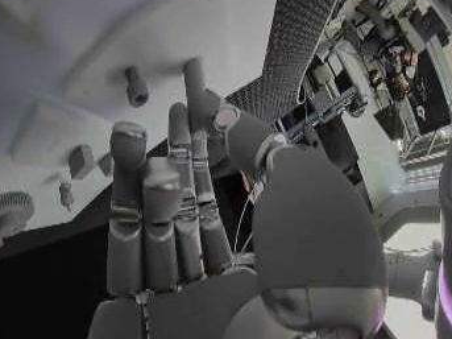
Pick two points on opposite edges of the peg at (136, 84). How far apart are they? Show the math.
Actual span ≈ 2.3 cm
Endpoints: (134, 66), (139, 107)
Span in the image = √((139 - 134)² + (107 - 66)²) = 41 px
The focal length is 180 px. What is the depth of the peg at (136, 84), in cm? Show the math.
Depth = focal length · actual span / span in the image = 180 · 2.3 / 41 = 10.1 cm
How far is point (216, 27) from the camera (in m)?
0.116
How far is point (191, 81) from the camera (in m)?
0.121
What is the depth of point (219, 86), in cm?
19.8
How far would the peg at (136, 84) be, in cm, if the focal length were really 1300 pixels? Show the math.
Depth = focal length · actual span / span in the image = 1300 · 2.3 / 41 = 72.9 cm
